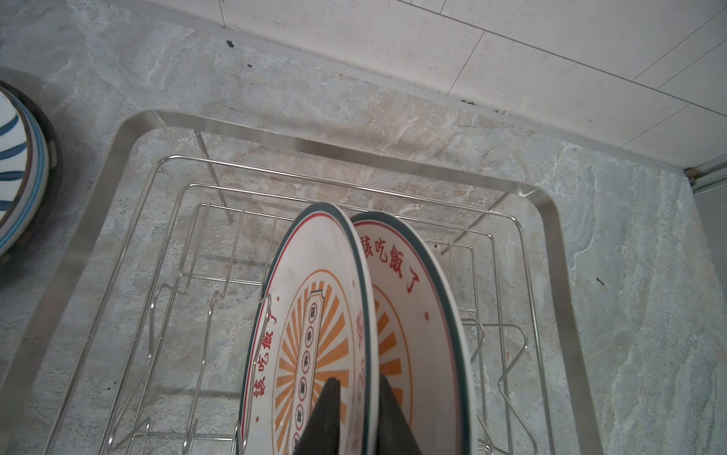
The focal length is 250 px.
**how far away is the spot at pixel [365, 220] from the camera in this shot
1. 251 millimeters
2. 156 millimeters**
2

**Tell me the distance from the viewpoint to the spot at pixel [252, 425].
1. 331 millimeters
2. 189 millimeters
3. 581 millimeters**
2

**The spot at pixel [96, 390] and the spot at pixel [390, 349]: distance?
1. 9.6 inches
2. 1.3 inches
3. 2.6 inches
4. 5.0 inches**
1

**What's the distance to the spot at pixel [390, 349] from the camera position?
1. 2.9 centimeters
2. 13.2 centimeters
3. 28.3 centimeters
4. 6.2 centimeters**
2

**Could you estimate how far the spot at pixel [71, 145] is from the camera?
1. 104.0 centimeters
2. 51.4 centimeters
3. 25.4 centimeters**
3

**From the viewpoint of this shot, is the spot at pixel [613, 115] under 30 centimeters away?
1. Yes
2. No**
2

